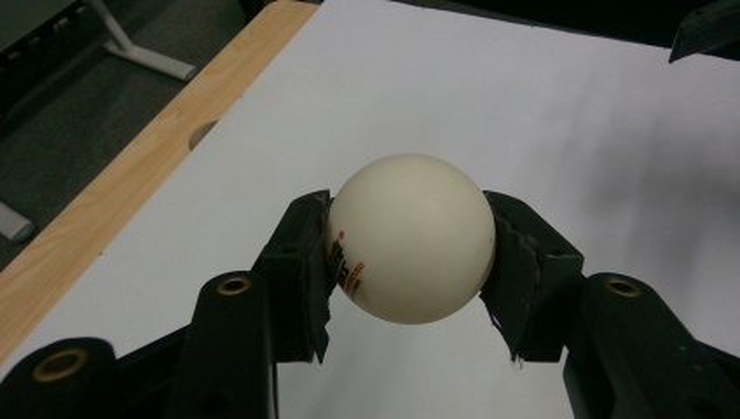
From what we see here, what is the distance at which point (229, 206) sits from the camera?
32.6cm

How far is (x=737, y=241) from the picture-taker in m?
0.265

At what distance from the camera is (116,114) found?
1371mm

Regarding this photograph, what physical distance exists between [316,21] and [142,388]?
468 mm

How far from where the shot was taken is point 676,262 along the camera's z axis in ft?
0.859

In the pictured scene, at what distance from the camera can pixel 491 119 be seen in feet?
1.136

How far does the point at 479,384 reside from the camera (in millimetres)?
235

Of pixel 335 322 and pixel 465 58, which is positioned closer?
pixel 335 322

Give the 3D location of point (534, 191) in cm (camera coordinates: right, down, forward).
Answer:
(13.2, -1.5, 30.3)

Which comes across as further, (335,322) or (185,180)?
(185,180)

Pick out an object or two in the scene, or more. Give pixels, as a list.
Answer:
- ping-pong ball [412,238]

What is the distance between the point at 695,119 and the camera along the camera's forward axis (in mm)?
322

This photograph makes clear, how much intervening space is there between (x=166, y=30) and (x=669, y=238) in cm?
189.9

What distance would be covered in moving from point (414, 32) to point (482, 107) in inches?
5.35

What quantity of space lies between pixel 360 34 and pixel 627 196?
318 millimetres

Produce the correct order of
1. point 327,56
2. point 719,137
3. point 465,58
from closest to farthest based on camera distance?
point 719,137 → point 465,58 → point 327,56

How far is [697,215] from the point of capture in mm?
278

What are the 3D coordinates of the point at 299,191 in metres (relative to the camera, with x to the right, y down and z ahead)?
(-0.061, -0.016, 0.327)
